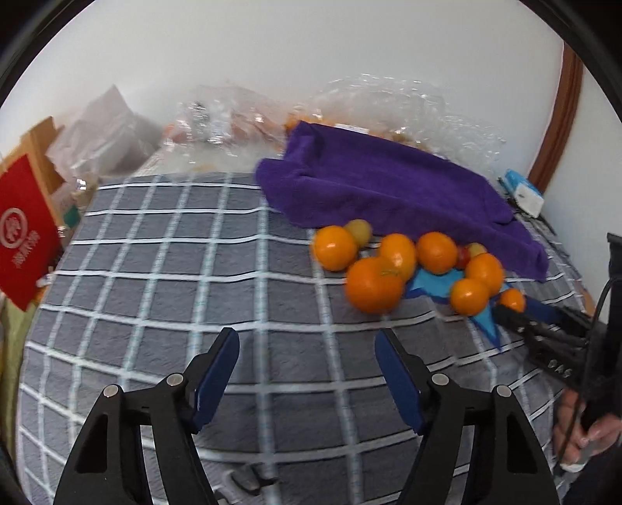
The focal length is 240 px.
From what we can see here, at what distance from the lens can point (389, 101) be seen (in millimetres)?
359

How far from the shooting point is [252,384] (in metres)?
0.119

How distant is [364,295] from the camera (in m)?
0.149

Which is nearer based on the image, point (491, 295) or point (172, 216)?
point (491, 295)

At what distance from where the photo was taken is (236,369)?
12.4 cm

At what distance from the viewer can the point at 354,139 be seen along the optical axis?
330 mm

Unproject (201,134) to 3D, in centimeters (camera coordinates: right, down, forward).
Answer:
(-13.9, -17.6, 25.6)

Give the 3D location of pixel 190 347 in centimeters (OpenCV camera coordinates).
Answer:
(-7.1, 4.8, 12.8)

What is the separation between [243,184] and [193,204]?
5.9 centimetres

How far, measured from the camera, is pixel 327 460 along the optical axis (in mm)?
93

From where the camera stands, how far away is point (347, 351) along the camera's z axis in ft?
0.466

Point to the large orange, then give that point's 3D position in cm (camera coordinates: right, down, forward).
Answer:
(374, 286), at (4.3, 1.1, 14.8)

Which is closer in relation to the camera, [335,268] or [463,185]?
[335,268]

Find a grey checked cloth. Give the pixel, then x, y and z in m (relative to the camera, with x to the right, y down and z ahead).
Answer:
(156, 272), at (-0.117, 0.003, 0.159)

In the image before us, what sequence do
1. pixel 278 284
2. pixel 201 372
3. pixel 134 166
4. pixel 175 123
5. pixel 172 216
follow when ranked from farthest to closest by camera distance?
pixel 134 166
pixel 175 123
pixel 172 216
pixel 278 284
pixel 201 372

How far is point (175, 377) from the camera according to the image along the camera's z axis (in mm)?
70

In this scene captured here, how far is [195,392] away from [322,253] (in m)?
0.127

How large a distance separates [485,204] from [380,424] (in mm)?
378

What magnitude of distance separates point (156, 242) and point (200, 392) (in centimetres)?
16.1

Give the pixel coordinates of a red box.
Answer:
(23,233)
